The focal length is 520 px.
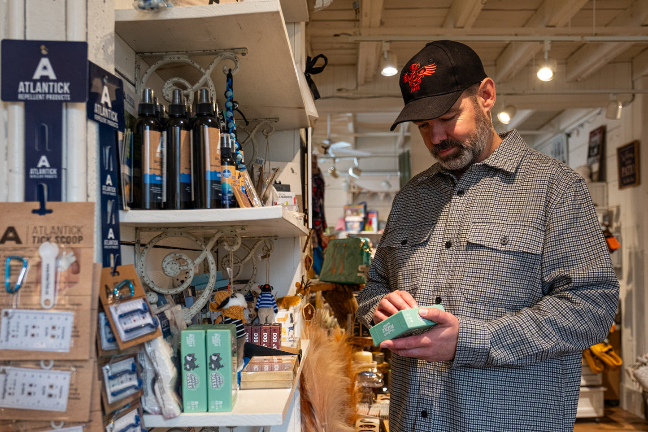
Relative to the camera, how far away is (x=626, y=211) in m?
5.72

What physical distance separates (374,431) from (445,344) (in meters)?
1.20

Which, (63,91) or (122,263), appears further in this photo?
(122,263)

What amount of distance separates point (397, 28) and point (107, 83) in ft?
13.0

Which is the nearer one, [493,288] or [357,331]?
[493,288]

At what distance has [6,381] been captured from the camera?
2.86ft

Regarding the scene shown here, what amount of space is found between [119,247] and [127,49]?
20.2 inches

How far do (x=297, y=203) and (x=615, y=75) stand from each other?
4.80 meters

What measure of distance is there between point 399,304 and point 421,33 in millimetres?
3802

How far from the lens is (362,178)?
10906 mm

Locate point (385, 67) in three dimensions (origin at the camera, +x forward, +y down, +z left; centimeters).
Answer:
(419, -121, -50)

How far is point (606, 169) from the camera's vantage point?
630 cm

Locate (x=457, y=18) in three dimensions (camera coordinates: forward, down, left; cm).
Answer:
(418, -160, -108)

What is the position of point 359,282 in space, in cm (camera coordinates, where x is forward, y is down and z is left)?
(305, 39, -21)

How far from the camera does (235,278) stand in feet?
6.83

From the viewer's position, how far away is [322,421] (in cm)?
191

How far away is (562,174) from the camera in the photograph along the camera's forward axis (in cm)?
139

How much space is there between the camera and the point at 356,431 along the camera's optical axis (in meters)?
2.15

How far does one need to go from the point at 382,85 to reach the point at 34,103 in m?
5.10

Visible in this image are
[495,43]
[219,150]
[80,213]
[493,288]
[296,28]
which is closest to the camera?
[80,213]

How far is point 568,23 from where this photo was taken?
4.38 metres

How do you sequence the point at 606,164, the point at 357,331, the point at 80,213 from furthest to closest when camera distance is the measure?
the point at 606,164 > the point at 357,331 > the point at 80,213

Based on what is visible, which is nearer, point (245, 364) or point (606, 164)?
point (245, 364)
